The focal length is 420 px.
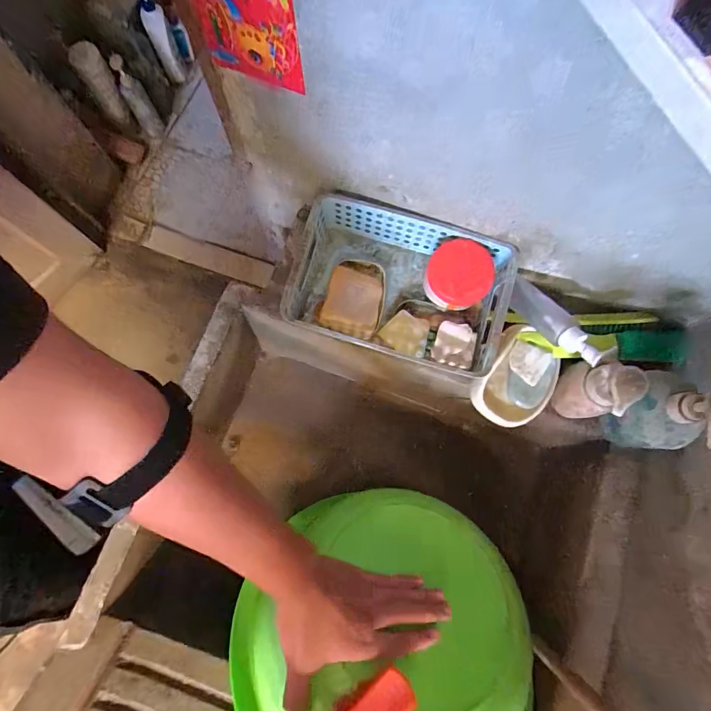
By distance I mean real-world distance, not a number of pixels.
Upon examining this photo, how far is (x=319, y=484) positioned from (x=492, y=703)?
38.9 cm

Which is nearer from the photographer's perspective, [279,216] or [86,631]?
[86,631]

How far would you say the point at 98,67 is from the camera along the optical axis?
122.7 cm

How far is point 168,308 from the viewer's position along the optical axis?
140.0 centimetres

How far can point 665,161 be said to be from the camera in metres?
0.355

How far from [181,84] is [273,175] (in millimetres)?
1195

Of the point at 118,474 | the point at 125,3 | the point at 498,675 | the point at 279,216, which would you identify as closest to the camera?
the point at 118,474

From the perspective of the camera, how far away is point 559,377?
0.537 meters

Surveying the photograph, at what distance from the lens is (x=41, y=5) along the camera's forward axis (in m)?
1.073

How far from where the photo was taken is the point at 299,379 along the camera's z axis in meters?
0.732

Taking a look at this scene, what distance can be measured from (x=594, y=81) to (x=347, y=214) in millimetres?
312

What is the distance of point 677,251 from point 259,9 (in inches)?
18.11

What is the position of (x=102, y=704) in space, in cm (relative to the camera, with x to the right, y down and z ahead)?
(-27.5, 38.0, 45.7)

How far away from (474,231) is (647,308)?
24.2cm

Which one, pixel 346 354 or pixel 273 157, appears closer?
pixel 273 157

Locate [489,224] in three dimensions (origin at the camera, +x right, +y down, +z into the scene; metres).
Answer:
(0.163, -0.160, 0.514)

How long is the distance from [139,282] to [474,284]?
3.926 ft

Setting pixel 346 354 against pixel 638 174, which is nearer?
pixel 638 174

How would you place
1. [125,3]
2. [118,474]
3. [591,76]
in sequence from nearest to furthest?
1. [118,474]
2. [591,76]
3. [125,3]

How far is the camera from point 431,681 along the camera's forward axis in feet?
1.351

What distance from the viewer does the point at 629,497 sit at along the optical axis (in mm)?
551

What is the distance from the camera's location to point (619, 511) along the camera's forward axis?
21.80 inches

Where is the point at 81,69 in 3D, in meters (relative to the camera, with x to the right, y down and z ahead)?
(-0.793, -0.827, 1.216)
